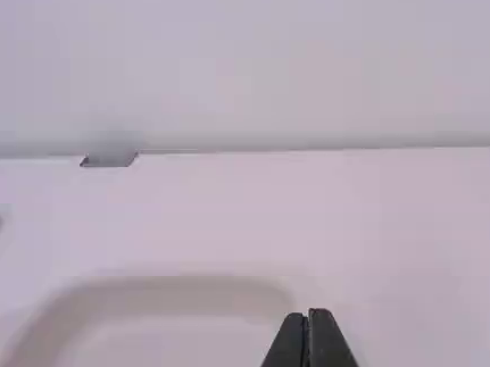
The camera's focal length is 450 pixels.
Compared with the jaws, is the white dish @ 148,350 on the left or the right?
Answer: Left.
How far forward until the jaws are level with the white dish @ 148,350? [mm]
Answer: 156 mm.
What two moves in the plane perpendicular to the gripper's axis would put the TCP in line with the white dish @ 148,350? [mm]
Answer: Left by 115 mm; down by 177 mm.
